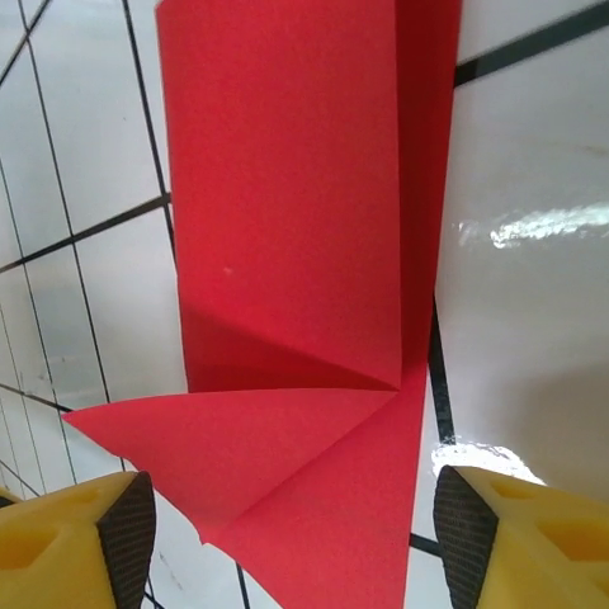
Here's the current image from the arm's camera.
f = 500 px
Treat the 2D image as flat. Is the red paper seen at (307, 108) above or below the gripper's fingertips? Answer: above
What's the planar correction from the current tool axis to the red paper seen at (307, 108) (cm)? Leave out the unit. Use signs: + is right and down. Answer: [0.3, -6.2]
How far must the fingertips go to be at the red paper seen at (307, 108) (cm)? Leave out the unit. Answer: 8.4
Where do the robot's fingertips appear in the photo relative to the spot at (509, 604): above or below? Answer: above
